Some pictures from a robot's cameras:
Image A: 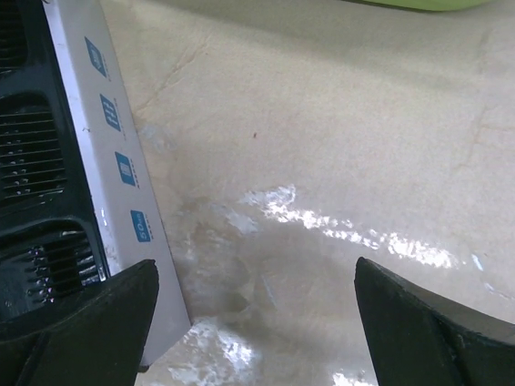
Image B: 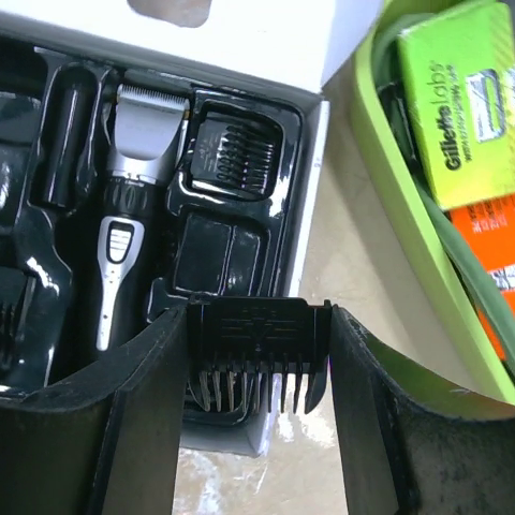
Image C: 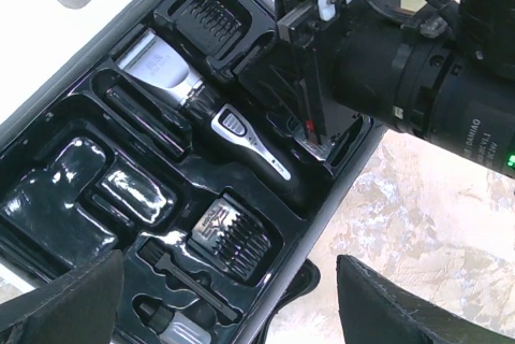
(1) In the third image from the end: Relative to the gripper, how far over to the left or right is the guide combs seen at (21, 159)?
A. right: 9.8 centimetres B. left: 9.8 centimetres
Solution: B
